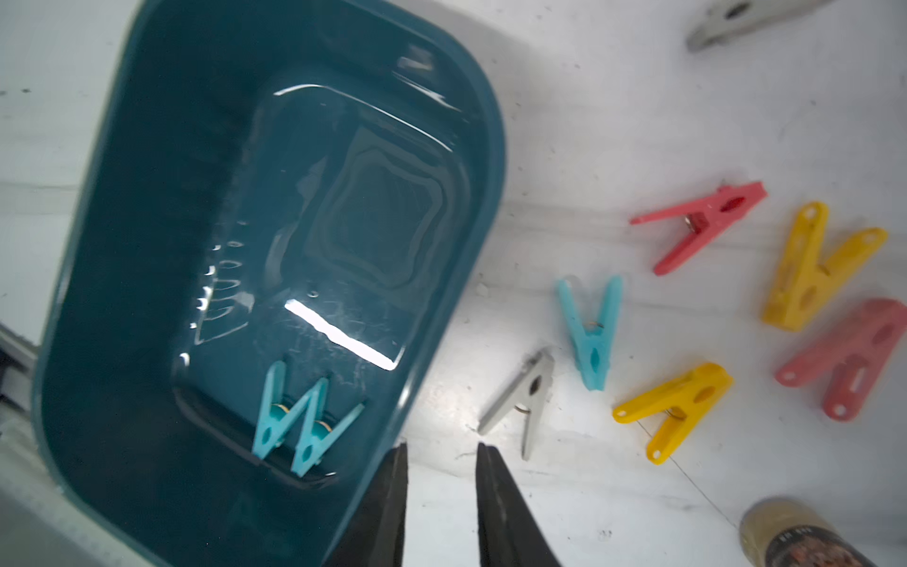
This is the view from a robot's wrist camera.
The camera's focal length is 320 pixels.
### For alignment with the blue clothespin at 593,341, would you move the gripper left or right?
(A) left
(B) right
B

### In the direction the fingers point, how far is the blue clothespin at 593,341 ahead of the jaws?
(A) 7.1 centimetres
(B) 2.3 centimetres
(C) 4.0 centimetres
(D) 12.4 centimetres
A

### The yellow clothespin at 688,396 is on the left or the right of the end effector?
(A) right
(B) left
A

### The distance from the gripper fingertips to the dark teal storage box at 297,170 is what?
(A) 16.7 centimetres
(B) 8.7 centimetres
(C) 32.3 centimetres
A

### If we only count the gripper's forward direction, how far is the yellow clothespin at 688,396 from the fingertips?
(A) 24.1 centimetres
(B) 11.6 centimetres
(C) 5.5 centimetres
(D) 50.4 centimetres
C

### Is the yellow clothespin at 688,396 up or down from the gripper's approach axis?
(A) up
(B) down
B

